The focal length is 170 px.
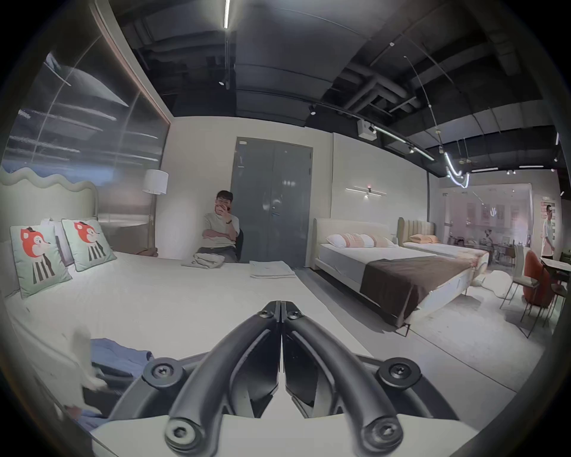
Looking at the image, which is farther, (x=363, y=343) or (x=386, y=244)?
(x=386, y=244)

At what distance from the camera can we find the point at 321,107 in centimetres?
303.6

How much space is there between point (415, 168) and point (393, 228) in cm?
206.7

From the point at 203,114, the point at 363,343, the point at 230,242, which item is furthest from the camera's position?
the point at 203,114

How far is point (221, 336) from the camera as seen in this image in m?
0.44

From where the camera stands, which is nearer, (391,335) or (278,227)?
(391,335)

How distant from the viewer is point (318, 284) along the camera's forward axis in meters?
2.35

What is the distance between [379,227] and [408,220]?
115.3 centimetres

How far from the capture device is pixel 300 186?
119.06 inches

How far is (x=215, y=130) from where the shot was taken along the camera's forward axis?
257.7cm

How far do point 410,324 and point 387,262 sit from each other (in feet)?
2.36

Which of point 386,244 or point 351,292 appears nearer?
point 351,292

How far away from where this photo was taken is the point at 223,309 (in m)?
0.60

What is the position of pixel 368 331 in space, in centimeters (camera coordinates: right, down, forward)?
(72.1, 88.7, 118.9)

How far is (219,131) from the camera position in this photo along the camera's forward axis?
2.60 metres

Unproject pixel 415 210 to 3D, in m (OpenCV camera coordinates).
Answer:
(3.617, -0.530, 3.790)

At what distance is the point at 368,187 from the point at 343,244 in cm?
161.7

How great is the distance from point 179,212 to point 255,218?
4.421 feet

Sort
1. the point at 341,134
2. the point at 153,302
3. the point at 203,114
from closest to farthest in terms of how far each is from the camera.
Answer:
1. the point at 153,302
2. the point at 203,114
3. the point at 341,134

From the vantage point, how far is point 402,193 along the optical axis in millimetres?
3626

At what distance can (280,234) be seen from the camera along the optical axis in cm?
300.9

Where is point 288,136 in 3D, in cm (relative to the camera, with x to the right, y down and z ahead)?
(5.6, -176.6, 290.1)

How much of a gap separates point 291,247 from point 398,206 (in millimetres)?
2935
